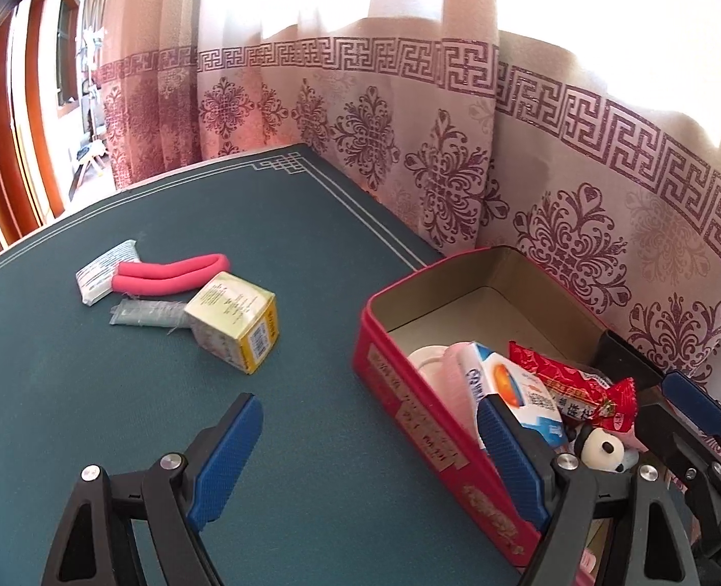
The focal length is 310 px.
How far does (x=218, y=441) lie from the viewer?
7.8 cm

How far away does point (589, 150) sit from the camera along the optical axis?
0.536 feet

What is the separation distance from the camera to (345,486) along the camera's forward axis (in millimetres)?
165

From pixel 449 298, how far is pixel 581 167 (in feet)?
0.540

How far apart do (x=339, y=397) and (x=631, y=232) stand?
0.850 feet

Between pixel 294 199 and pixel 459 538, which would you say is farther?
pixel 294 199

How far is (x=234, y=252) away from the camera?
298mm

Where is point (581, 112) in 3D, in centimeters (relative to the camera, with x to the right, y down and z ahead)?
(15.6, -13.3, 15.5)

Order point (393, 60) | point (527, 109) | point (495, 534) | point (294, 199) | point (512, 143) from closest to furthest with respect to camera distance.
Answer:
point (495, 534), point (527, 109), point (512, 143), point (393, 60), point (294, 199)

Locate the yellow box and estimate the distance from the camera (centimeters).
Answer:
[234,320], 18.9 centimeters

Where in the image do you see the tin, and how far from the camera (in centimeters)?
(415,411), 17.0 centimeters

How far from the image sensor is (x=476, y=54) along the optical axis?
181 mm

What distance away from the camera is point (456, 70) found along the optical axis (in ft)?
0.653

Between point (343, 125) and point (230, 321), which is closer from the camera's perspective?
point (230, 321)

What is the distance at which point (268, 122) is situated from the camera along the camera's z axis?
1.736 feet

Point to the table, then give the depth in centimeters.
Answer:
(109, 411), 16.5 centimeters

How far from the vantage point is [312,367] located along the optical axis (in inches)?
8.80

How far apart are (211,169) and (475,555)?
1.804 ft

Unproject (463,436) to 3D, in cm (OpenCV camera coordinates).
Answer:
(5.2, 7.2, 13.9)

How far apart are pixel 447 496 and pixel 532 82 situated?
32.5cm
